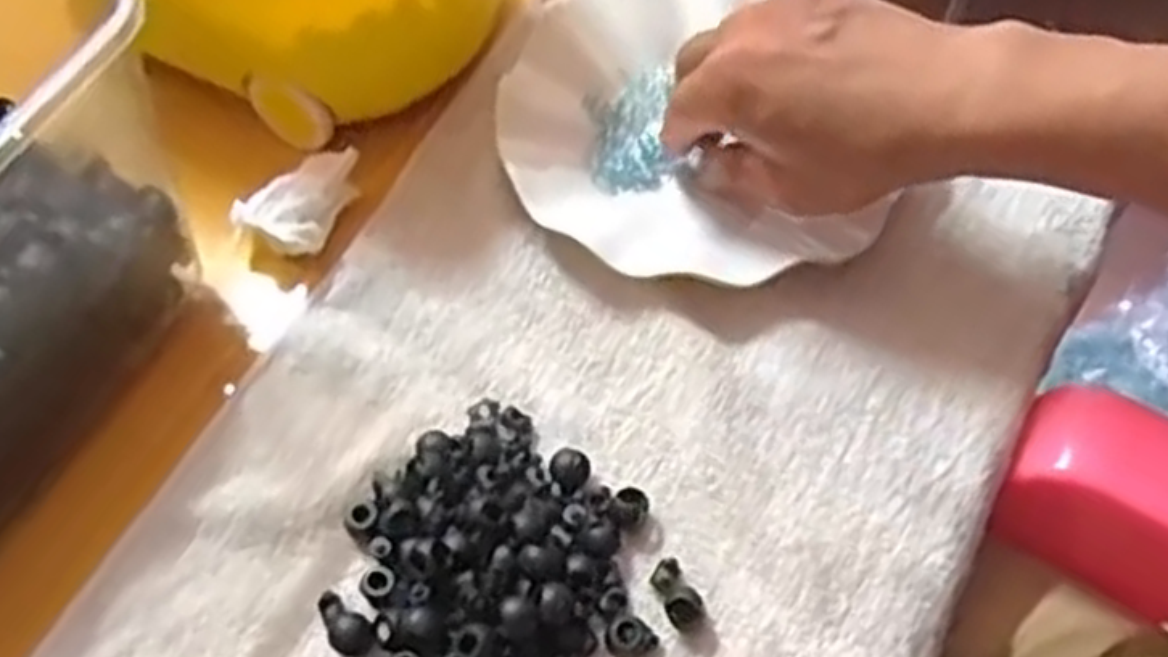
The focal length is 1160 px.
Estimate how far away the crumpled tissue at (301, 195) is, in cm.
49.2
